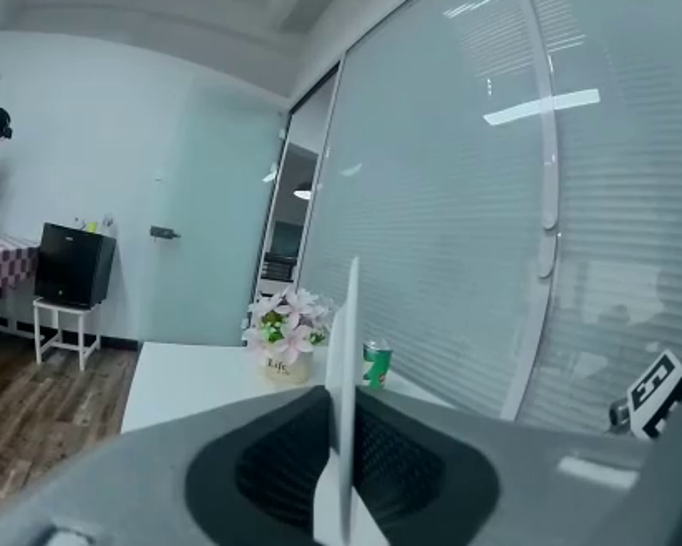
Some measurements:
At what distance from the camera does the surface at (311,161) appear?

approx. 2.34 meters

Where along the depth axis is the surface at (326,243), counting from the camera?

approx. 1.15 meters

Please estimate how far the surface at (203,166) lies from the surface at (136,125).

approx. 0.66 meters

